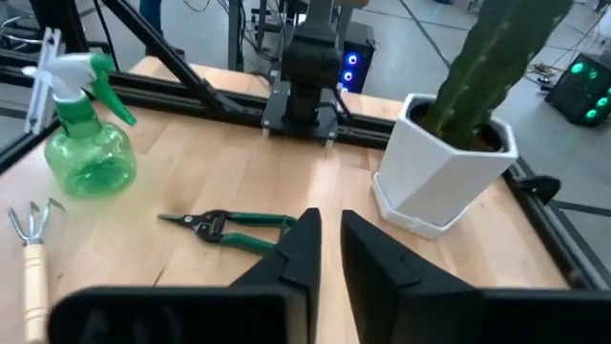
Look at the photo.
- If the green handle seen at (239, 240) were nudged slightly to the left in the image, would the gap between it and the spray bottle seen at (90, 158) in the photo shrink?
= yes
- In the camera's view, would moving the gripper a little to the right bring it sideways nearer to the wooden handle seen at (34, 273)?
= no
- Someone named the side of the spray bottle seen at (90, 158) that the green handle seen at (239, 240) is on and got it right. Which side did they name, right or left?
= right
